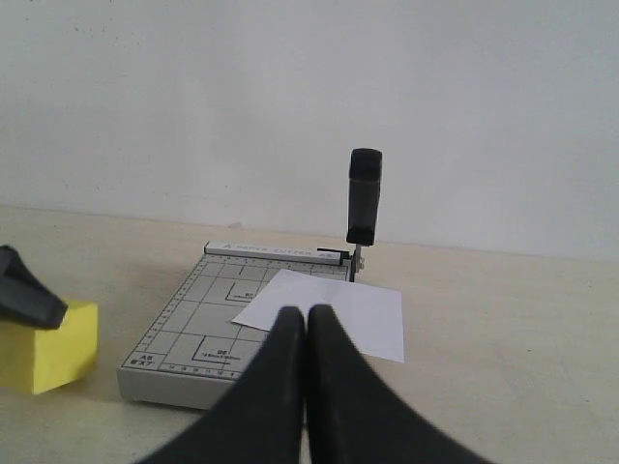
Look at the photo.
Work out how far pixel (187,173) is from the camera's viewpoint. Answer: 72.0 centimeters
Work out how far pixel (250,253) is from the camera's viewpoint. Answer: 56.9 centimeters
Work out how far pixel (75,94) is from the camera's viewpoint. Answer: 70.2 centimeters
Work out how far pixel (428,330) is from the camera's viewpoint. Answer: 50.7 centimeters
